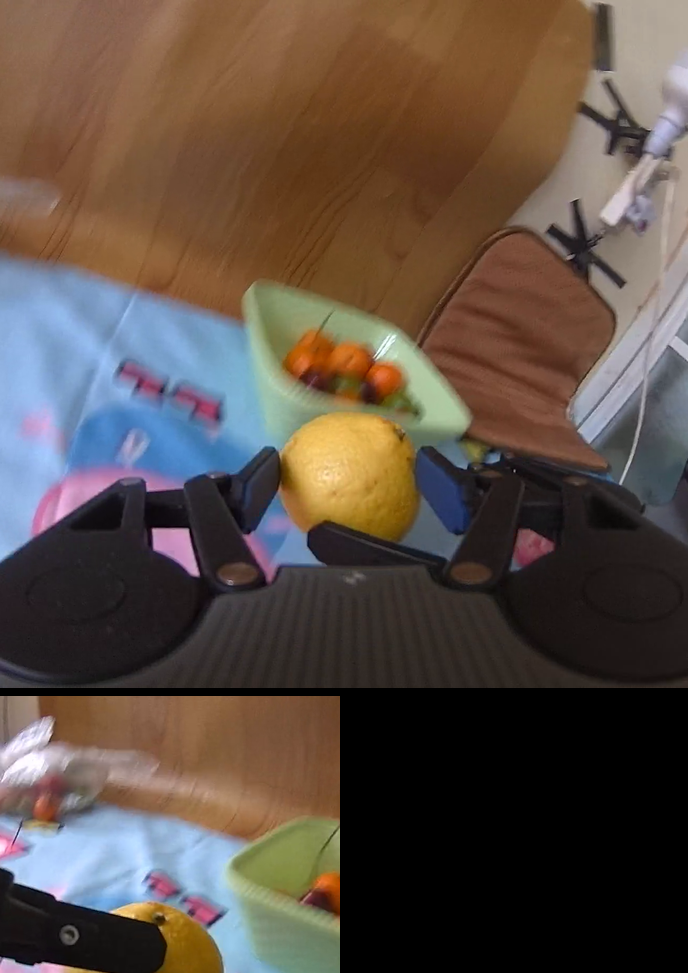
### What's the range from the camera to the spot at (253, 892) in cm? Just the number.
19.8

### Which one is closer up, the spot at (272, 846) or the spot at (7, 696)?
spot at (272, 846)

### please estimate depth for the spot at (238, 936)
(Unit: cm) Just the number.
25.1

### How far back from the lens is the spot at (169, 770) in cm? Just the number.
51.4

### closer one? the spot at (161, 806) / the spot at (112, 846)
spot at (112, 846)

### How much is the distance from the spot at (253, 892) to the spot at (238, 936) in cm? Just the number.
6.4

